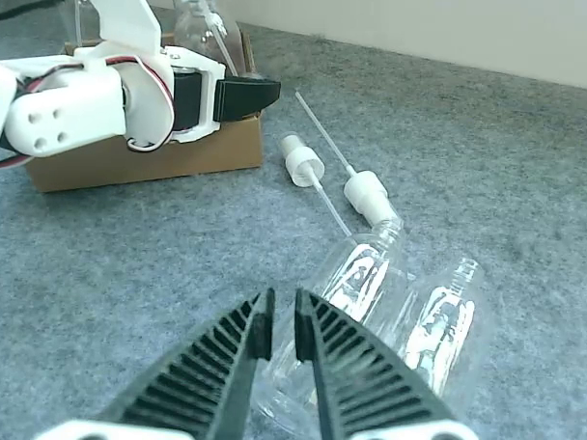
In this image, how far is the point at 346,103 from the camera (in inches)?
14.46

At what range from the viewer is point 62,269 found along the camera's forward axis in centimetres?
25.1

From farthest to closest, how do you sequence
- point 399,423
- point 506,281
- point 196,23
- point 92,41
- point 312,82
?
1. point 312,82
2. point 92,41
3. point 196,23
4. point 506,281
5. point 399,423

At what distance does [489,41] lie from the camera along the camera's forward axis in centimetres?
38.6

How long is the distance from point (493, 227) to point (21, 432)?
0.261 metres

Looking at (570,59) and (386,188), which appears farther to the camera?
(570,59)

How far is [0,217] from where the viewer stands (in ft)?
0.934

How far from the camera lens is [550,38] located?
14.16 inches

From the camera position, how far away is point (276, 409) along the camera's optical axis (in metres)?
0.189

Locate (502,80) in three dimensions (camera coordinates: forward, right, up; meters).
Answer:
(0.381, 0.186, 0.124)

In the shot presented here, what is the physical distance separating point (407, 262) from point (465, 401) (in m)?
0.079

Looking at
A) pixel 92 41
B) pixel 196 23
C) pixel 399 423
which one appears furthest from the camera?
pixel 92 41

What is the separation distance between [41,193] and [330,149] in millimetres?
202

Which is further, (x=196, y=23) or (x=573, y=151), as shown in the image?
(x=573, y=151)

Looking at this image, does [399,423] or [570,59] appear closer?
[399,423]

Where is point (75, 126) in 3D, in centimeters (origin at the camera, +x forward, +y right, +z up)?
(20.1, -9.9, 4.2)

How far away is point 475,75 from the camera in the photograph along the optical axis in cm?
38.9

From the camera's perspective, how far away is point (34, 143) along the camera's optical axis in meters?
0.187

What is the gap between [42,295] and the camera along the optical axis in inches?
9.40

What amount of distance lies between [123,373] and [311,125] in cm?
22.2

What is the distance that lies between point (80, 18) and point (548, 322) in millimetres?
371

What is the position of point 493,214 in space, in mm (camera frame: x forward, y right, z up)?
(266, 124, 3)

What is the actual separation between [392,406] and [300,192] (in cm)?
21.4
